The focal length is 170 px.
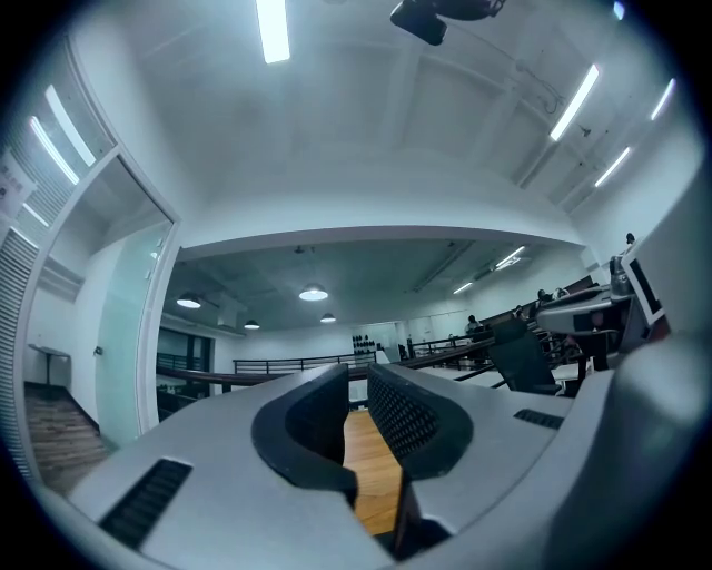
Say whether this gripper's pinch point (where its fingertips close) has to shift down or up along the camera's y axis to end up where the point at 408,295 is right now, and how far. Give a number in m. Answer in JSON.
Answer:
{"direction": "down", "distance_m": 0.576}

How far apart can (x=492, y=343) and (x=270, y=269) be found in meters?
4.795

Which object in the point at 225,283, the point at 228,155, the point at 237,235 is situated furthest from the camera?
the point at 225,283

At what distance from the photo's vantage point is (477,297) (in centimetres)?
636.2

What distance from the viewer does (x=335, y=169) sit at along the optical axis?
193.8 cm

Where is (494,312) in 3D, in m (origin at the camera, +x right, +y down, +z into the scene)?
(5.484, 1.251, 5.586)

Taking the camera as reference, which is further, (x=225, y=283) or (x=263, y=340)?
(x=263, y=340)

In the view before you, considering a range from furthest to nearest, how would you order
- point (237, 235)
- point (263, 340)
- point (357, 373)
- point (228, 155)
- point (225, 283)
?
point (263, 340)
point (225, 283)
point (228, 155)
point (237, 235)
point (357, 373)

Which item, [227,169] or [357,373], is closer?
[357,373]

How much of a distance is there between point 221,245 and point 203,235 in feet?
1.026

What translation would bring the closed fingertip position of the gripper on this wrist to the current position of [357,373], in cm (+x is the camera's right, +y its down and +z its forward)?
(-0.7, 57.0, 93.8)

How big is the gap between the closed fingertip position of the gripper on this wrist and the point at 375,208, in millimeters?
1794

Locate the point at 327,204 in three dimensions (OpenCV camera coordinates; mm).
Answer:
(-315, -813, 1671)

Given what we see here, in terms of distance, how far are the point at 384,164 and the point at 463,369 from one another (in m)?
5.343

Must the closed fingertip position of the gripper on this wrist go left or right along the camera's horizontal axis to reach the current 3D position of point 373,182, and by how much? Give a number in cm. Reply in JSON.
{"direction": "right", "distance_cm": 18.6}

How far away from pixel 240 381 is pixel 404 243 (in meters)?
4.173

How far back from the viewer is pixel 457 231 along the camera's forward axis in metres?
1.760

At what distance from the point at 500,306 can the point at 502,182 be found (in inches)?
197.48

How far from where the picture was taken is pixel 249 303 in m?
5.817

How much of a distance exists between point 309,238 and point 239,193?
120.1 centimetres

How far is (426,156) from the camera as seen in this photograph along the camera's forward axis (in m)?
2.291

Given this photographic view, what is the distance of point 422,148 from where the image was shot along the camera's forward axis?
2313 mm

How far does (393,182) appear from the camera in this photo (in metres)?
1.935

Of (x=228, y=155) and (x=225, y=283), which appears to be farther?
(x=225, y=283)

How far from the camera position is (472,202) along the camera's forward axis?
6.497 ft

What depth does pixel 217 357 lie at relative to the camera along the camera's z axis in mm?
5213

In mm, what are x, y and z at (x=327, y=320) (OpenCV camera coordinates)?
(-1103, 1442, 6063)
